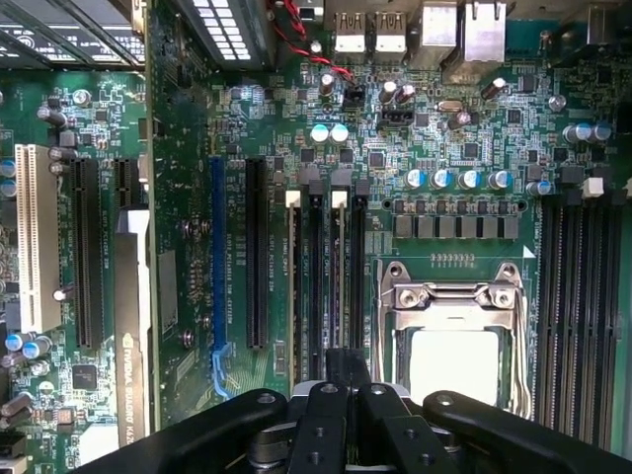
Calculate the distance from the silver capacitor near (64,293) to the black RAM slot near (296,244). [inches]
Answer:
4.3 inches
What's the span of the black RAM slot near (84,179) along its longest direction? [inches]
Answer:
3.5 inches
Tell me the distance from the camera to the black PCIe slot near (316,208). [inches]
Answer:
7.2 inches
